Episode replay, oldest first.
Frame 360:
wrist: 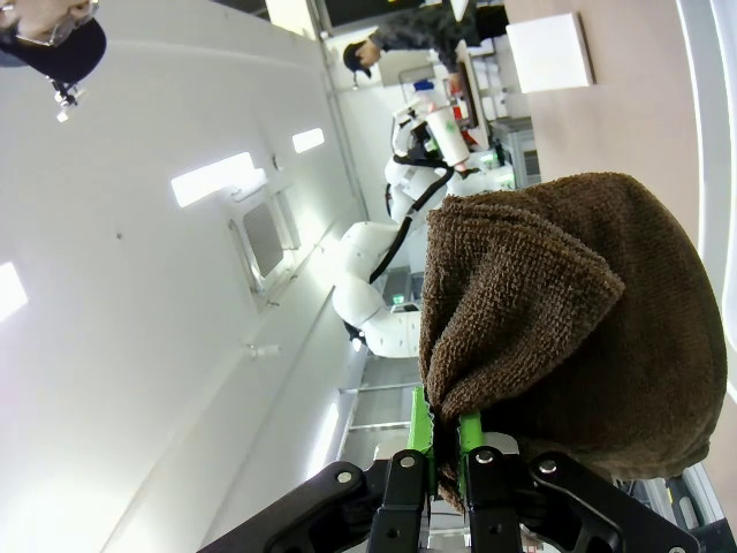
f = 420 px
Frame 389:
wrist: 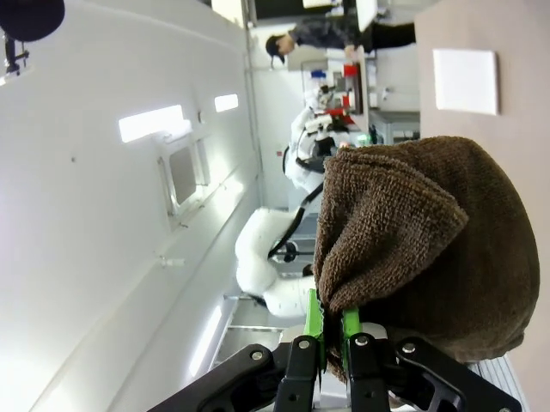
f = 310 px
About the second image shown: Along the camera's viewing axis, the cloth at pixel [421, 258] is 109 millimeters out.
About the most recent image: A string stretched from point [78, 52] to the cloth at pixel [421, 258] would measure 2310 millimeters.
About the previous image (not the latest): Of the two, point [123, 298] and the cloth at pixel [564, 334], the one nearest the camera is the cloth at pixel [564, 334].
